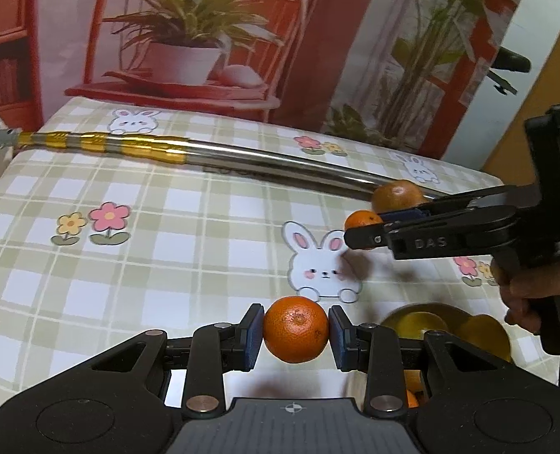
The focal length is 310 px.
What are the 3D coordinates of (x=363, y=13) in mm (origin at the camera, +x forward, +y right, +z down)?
(474, 150, -406)

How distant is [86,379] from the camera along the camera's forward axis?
61mm

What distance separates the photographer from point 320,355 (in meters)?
0.211

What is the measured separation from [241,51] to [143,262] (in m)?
0.446

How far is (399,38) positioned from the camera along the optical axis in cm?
51.7

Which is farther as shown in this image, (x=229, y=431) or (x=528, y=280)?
(x=528, y=280)

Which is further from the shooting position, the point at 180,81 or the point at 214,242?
the point at 180,81

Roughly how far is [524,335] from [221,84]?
0.631m

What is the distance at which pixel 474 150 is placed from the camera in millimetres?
982

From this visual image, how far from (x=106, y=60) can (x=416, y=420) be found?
24.97 inches

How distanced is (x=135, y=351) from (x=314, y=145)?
39.0 cm

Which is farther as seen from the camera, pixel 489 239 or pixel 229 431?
pixel 489 239

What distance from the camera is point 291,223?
0.988 ft

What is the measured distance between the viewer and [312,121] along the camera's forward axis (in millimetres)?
646

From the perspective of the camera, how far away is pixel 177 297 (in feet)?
0.708

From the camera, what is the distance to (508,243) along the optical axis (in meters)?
0.133

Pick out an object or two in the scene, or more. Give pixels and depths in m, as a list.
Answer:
- tangerine (296, 334): 0.122 m
- worktop (154, 248): 0.240 m

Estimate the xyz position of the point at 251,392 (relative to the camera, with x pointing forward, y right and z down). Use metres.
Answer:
(0.180, -0.019, 0.106)
